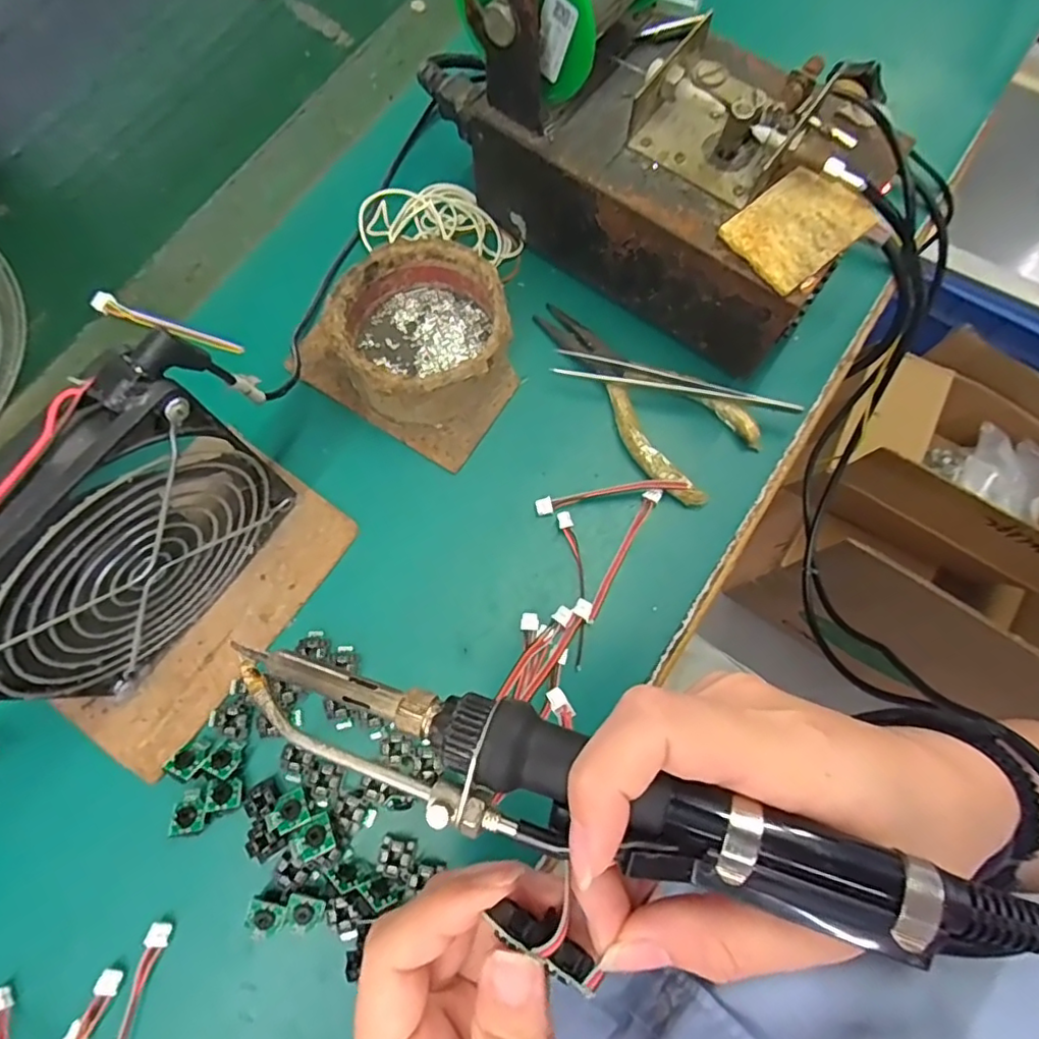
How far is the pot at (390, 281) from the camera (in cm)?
30.9
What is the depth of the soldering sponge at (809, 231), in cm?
26.5
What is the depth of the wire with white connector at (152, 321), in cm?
32.8
